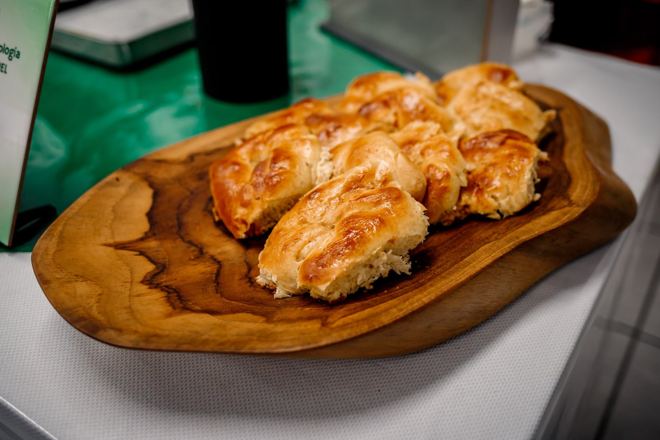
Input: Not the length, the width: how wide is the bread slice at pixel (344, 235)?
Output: About 61 millimetres
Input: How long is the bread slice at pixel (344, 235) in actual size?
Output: About 95 millimetres
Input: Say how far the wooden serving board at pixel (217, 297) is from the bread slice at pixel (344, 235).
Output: About 78 millimetres
